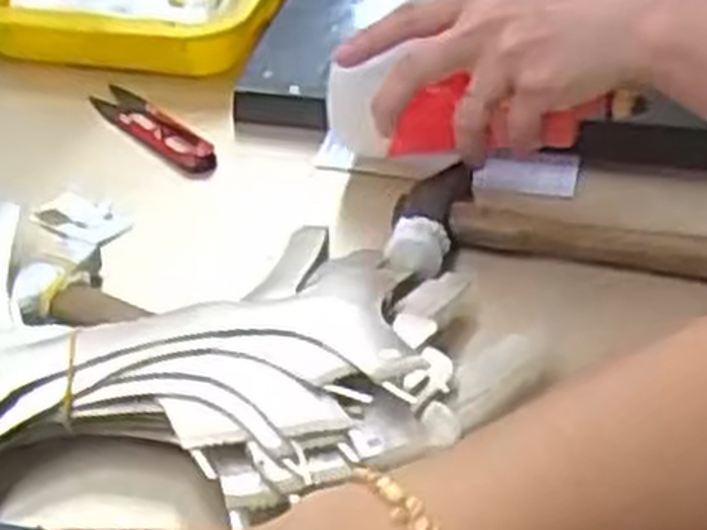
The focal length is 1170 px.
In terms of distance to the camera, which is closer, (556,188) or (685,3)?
(685,3)

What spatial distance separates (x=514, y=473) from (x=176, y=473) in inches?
7.50

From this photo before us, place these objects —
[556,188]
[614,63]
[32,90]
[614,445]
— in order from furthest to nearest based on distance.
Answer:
[32,90], [556,188], [614,63], [614,445]

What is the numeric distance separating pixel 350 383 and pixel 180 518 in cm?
8.9

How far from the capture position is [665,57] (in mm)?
563

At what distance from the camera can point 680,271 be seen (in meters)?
0.581

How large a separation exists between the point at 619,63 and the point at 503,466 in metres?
0.298

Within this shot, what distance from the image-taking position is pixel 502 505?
1.033 feet

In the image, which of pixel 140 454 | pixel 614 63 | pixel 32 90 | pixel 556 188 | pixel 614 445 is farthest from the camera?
pixel 32 90

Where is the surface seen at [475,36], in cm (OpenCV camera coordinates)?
(5.7, -10.7, 56.6)

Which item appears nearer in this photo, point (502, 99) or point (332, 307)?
point (332, 307)

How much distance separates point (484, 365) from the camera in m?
0.503

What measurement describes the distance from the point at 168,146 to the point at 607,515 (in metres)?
0.415

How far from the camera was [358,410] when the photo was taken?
0.449 metres

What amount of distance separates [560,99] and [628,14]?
0.049 meters

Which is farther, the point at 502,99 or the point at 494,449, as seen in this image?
the point at 502,99

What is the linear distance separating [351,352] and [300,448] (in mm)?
51

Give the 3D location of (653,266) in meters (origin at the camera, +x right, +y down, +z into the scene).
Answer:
(0.145, 0.001, 0.581)

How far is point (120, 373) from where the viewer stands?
0.465 metres

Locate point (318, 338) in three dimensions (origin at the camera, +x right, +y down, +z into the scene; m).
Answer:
(-0.014, 0.030, 0.469)

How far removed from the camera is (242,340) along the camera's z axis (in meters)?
0.471

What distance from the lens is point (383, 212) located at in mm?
643

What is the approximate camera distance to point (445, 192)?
0.616 meters
